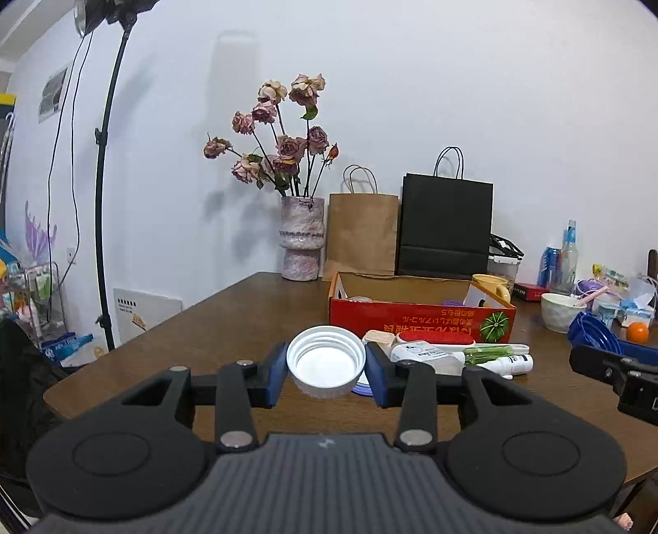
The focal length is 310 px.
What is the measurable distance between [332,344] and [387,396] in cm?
5.7

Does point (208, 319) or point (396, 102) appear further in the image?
point (396, 102)

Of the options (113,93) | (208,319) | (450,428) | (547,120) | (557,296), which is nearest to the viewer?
(450,428)

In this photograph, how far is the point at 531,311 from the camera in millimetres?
673

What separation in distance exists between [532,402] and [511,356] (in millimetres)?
375

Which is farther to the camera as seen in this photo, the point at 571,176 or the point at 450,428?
the point at 571,176

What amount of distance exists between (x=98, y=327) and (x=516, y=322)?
171.2cm

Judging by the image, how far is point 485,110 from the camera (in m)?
0.772

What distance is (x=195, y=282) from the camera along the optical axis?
1065 mm

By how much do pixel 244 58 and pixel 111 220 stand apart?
87.0 cm

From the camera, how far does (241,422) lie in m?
0.067

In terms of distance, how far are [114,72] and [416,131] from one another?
96.3 cm

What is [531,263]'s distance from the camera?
84.0 centimetres

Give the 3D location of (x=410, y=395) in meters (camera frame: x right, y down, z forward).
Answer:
(0.024, 0.035, 0.081)

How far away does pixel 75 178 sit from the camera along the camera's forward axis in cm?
109.5

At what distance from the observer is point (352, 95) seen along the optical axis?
0.842 metres

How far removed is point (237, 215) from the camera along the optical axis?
3.236ft

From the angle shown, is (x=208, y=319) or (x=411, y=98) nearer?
(x=208, y=319)

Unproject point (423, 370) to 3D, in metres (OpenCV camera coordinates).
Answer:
(0.033, 0.033, 0.098)

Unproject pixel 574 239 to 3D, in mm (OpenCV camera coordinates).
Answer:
(796, -110, 749)

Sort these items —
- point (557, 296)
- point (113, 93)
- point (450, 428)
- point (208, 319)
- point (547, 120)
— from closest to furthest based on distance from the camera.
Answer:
point (450, 428)
point (208, 319)
point (557, 296)
point (113, 93)
point (547, 120)

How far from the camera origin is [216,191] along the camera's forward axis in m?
0.983

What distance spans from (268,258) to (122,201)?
0.722 m
